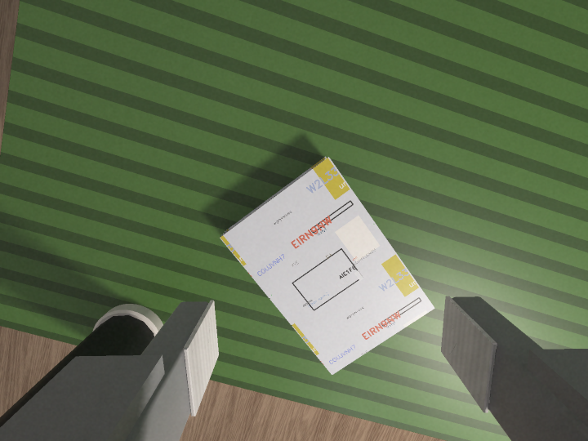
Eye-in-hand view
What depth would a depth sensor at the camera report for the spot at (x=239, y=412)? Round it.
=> 124 cm.
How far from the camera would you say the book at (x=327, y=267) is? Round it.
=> 39 cm.
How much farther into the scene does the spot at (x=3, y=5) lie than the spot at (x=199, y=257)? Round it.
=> 52 cm.
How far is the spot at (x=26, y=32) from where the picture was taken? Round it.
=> 36 cm.
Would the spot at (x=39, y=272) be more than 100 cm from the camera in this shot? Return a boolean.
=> False
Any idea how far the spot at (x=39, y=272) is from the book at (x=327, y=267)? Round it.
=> 37 cm.
